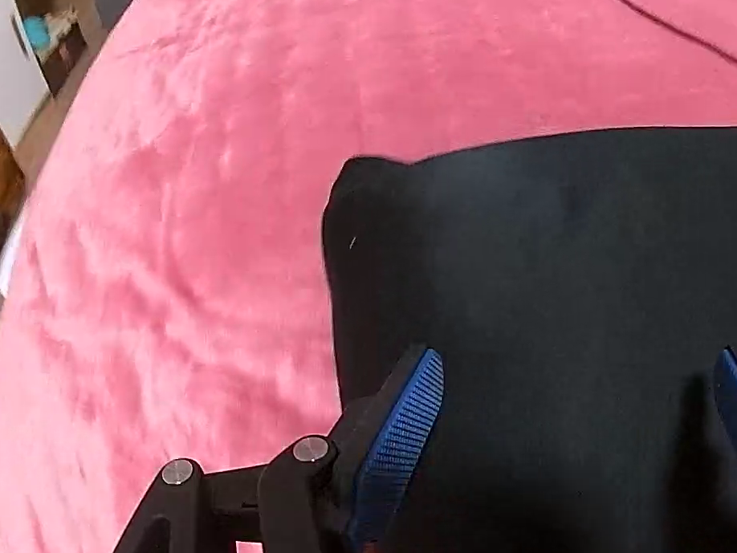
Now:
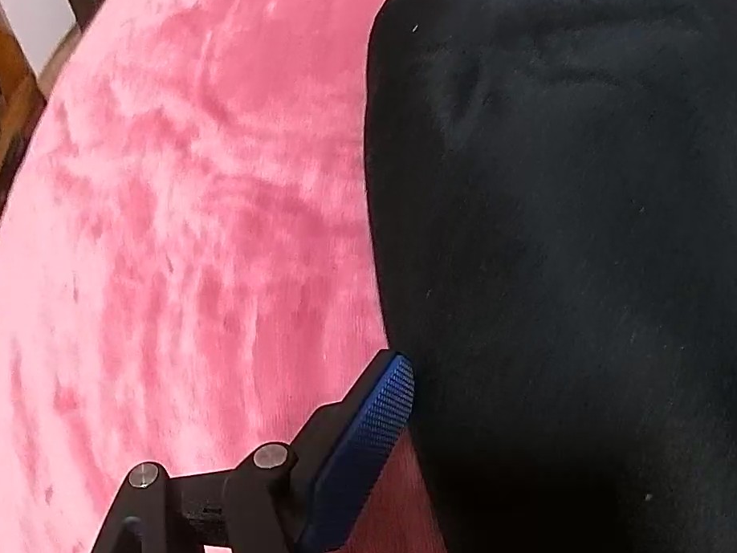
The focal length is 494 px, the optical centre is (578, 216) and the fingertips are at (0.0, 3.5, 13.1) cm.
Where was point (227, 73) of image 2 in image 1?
[189, 245]
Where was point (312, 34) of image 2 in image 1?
[269, 198]
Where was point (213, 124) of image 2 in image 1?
[183, 307]
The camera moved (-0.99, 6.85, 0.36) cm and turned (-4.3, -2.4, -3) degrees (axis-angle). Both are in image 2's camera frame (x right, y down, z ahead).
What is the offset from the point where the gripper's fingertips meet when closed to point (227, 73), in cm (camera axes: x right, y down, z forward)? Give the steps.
In image 1: (189, 245)
Lens distortion: too large to triangulate
Depth ≈ 22.0 cm
Right of the camera ≈ -19.9 cm
Down from the camera ≈ -8.2 cm
From the fingertips = (right, down, depth) − fingertips = (-19.9, -8.2, 22.0) − (0.0, 3.5, 13.1) = (-19.9, -11.7, 8.9) cm
Would the fingertips close on that exact spot? no
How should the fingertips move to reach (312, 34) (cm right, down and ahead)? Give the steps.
In image 1: (269, 198)
Lens distortion: too large to triangulate
Depth ≈ 24.1 cm
Right of the camera ≈ -15.3 cm
Down from the camera ≈ -10.5 cm
From the fingertips = (right, down, depth) − fingertips = (-15.3, -10.5, 24.1) − (0.0, 3.5, 13.1) = (-15.3, -14.0, 11.0) cm
Would the fingertips close on that exact spot? no
